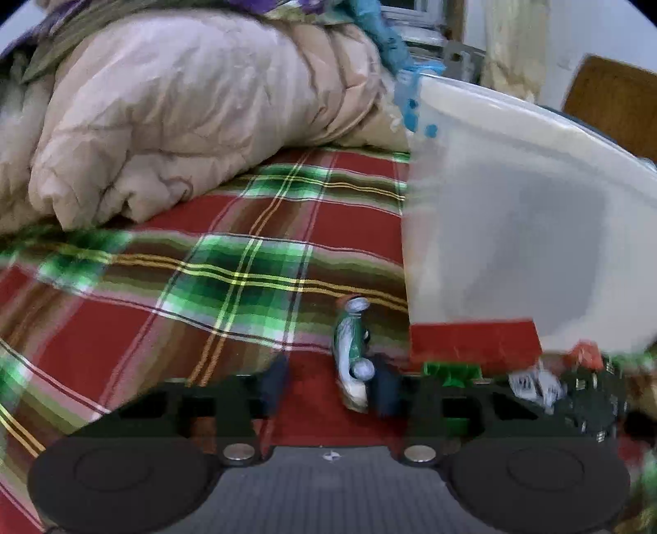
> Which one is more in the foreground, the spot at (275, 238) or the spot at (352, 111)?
spot at (275, 238)
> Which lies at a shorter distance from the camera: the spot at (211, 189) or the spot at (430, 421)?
spot at (430, 421)
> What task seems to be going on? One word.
Tidying
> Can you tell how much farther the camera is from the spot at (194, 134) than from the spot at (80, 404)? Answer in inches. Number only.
5.4
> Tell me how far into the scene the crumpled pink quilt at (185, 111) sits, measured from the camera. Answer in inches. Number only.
9.1
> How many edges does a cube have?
A cube has 12 edges.
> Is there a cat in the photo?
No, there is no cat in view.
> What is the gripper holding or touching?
A small green and white figurine
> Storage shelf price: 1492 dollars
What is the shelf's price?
The shelf's price is 1492 dollars.
